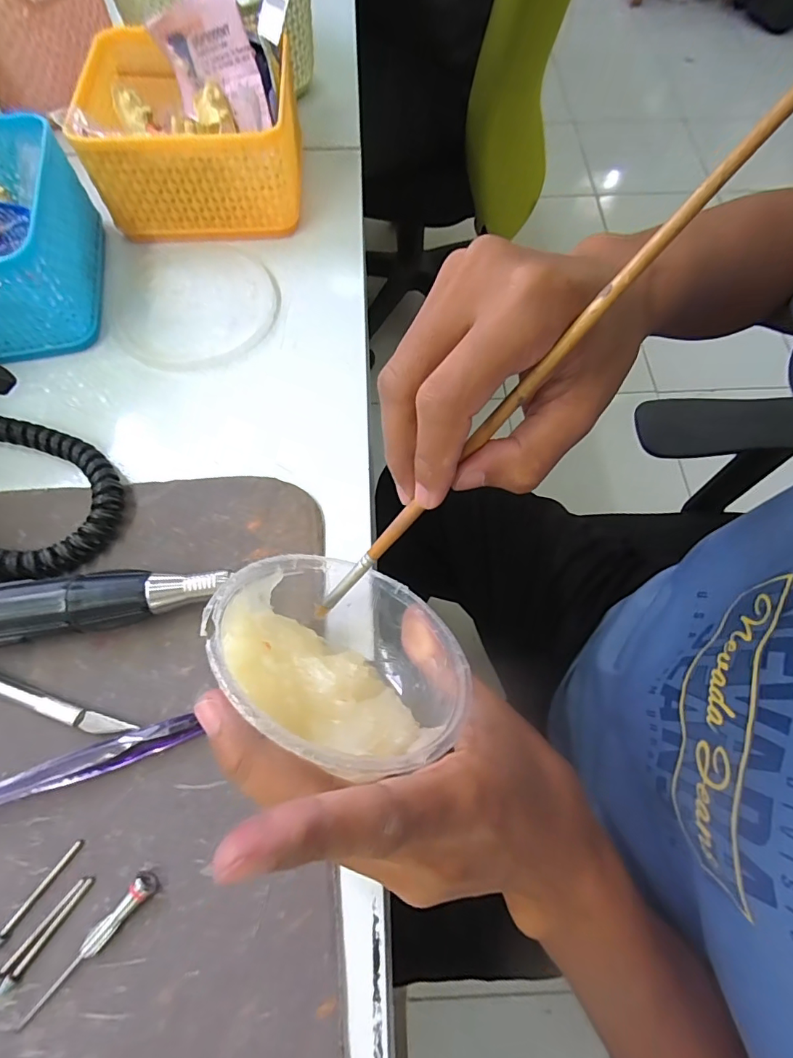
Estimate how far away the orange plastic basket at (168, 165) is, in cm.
32.3
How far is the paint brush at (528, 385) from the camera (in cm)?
16.2
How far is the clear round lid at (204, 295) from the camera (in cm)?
30.8
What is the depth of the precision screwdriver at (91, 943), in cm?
17.5
